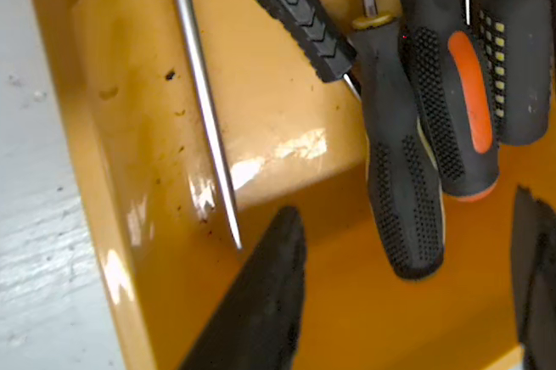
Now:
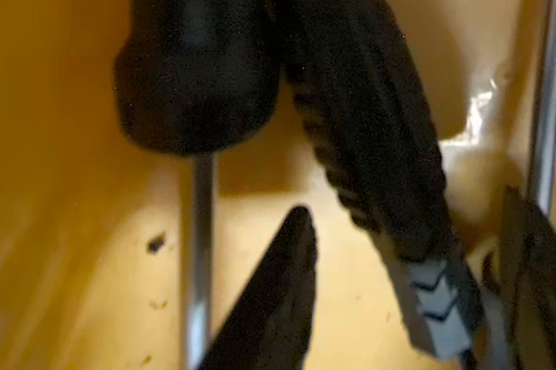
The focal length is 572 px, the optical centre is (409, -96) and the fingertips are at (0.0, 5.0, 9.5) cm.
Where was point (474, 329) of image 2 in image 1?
[351, 59]
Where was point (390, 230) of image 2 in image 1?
[289, 10]
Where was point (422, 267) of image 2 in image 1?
[313, 29]
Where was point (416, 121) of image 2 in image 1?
out of view
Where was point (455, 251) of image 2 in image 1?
[330, 20]
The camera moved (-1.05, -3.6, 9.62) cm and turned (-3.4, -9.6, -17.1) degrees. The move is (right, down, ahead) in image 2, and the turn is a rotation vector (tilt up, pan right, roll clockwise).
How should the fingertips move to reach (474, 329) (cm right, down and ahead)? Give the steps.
Match in image 1: (351, 59)
Lens distortion: small
Without the rotation = (351, 59) rotated by (3.4, 9.6, 17.1) degrees = (409, 13)
Disparity in y = 13 - 329 = -316 px
Pixels from centre = 13 - (-96) = 109 px
Depth = (focal length · move down - pixels from centre · move ahead) / disparity = (572 · (-3.6) - 109 · 9.62) / (-316) = (-2059.2 - 1048.58) / (-316) = -3107.78 / (-316) = 9.8 cm
Right of the camera ≈ 1.1 cm
Down from the camera ≈ 6.9 cm
Offset = (right, down, depth) - fingertips = (1.1, 6.9, 9.8) - (0.0, 5.0, 9.5) = (1.1, 1.9, 0.3) cm
Between the fingers? maybe
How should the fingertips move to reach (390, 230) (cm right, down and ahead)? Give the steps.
Match in image 1: (289, 10)
Lens distortion: small
Without the rotation = (289, 10) rotated by (3.4, 9.6, 17.1) degrees = (366, -51)
Disparity in y = -51 - 230 = -281 px
Pixels from centre = -51 - (-96) = 45 px
Depth = (focal length · move down - pixels from centre · move ahead) / disparity = (572 · (-3.6) - 45 · 9.62) / (-281) = (-2059.2 - 432.9) / (-281) = -2492.1 / (-281) = 8.9 cm
Right of the camera ≈ -0.3 cm
Down from the camera ≈ 4.7 cm
Offset = (right, down, depth) - fingertips = (-0.3, 4.7, 8.9) - (0.0, 5.0, 9.5) = (-0.3, -0.3, -0.6) cm
Between the fingers? yes
